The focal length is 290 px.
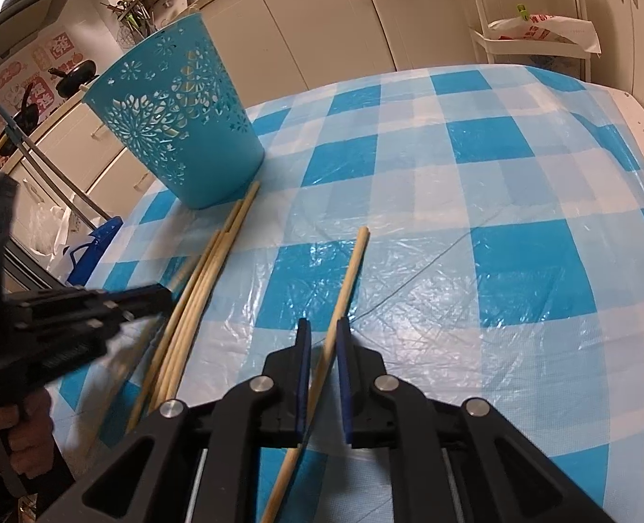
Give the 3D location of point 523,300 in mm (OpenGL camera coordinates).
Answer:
(92, -18, -109)

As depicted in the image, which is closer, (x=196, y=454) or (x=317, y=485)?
(x=196, y=454)

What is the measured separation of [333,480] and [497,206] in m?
0.164

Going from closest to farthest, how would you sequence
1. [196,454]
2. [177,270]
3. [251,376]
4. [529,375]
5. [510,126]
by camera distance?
[196,454], [529,375], [251,376], [510,126], [177,270]

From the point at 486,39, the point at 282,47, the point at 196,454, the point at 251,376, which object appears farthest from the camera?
the point at 282,47

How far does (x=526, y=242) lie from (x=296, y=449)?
151 mm

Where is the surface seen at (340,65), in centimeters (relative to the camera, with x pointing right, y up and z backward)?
(7.3, 80.2, -99.1)

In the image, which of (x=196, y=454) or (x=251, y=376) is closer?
(x=196, y=454)

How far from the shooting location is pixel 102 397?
0.169 metres

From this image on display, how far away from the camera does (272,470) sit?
10.6 centimetres

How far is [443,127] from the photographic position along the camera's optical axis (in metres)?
0.207

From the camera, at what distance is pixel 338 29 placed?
85.4 centimetres

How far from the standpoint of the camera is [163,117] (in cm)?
19.0

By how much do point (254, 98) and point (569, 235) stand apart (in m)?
1.438

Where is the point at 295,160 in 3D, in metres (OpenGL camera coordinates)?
(-0.025, 0.094, -0.258)

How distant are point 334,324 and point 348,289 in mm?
20

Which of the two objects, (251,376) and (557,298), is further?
(251,376)

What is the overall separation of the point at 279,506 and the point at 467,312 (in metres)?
0.123

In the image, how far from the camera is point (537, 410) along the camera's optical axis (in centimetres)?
7.9

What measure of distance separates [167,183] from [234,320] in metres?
0.172

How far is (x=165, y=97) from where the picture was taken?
179mm

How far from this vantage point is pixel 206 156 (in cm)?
23.3

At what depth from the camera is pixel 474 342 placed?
110 mm
